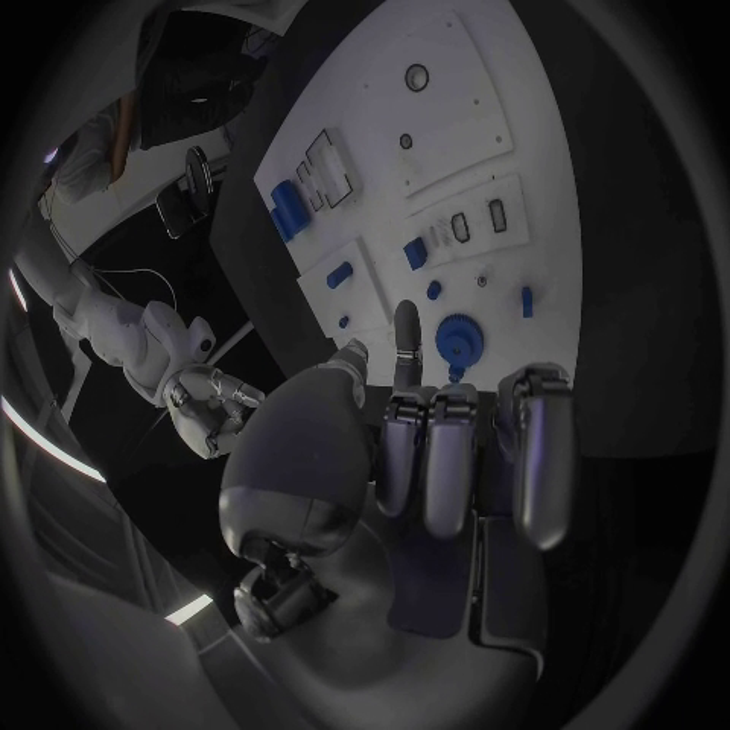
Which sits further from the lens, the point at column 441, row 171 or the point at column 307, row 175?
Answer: the point at column 307, row 175
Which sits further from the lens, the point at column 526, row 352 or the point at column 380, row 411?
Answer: the point at column 380, row 411
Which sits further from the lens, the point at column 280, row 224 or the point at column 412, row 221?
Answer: the point at column 280, row 224
